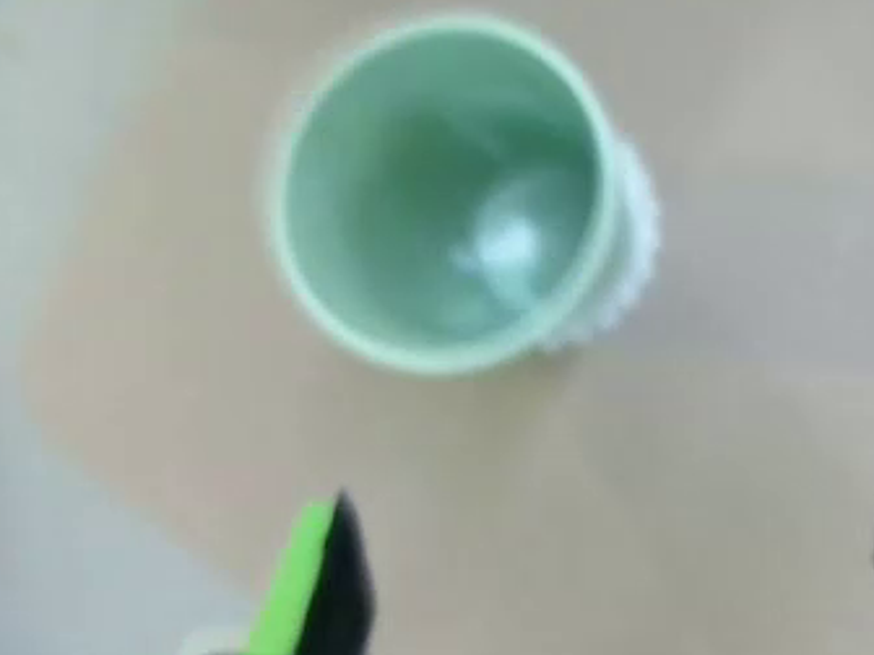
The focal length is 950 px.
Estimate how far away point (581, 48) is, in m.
0.387
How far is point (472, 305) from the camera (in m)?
0.367
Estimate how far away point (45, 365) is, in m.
0.415
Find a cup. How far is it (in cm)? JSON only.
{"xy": [464, 206], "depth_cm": 36.7}
